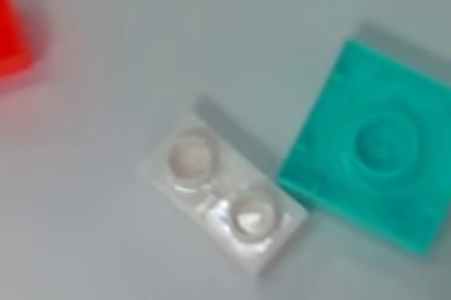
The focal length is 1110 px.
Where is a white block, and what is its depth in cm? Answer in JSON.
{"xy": [197, 168], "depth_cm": 23.0}
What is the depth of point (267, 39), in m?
0.239
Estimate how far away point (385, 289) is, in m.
0.224
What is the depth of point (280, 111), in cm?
23.4
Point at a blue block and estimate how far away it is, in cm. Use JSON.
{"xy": [389, 138], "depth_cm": 22.4}
